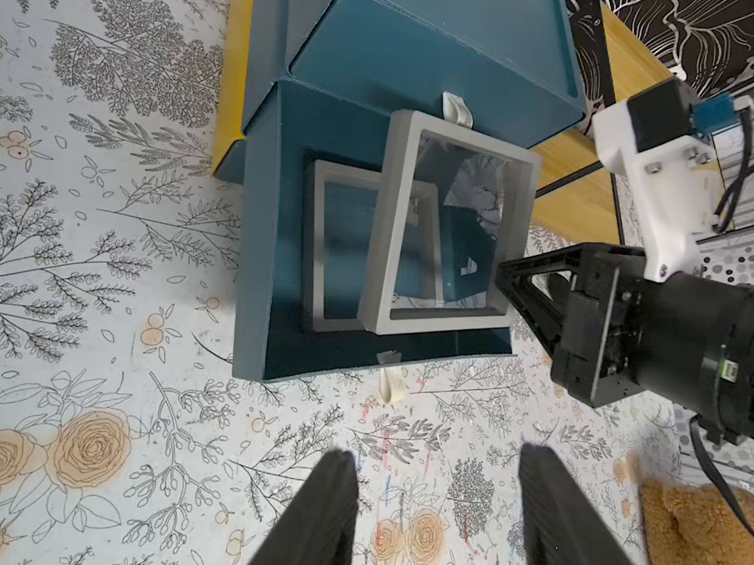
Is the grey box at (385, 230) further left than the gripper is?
Yes.
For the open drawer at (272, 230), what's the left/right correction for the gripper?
My estimate is 3 inches to the left.
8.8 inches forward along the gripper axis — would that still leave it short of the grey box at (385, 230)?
No.
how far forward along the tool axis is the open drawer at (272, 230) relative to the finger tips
Something like 6 inches.
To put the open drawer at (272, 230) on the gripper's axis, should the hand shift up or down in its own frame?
Move the gripper down.
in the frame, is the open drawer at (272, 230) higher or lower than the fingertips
In the frame, the open drawer at (272, 230) appears higher than the fingertips.
